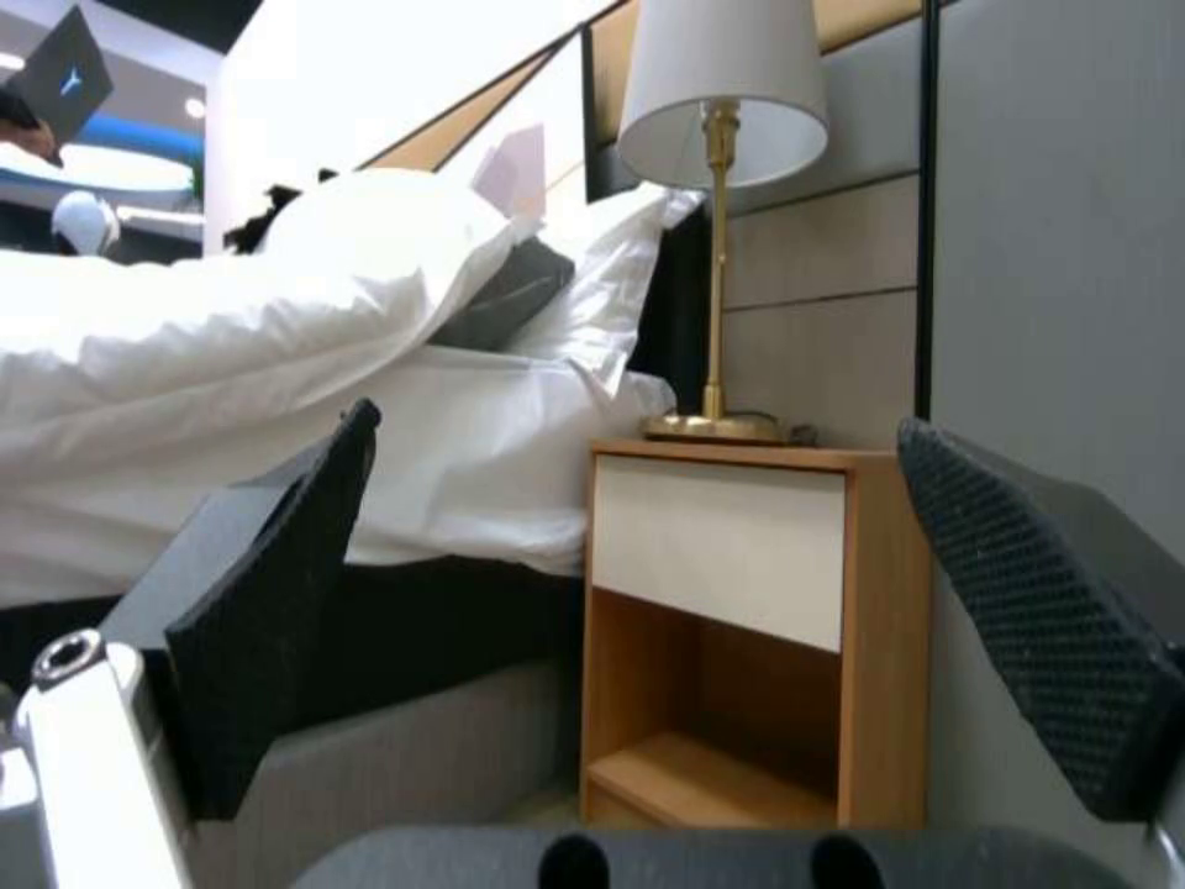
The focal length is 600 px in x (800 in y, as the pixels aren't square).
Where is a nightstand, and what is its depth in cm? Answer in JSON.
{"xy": [759, 600], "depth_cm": 69.8}
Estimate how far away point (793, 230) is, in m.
0.99
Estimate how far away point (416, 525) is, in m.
0.71
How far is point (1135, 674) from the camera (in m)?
0.07
